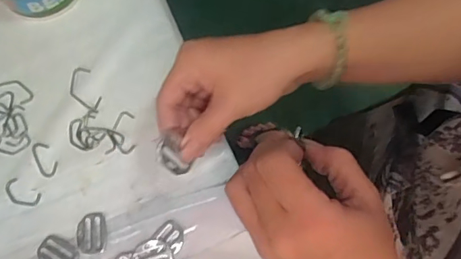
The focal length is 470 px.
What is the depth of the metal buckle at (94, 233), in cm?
40.1
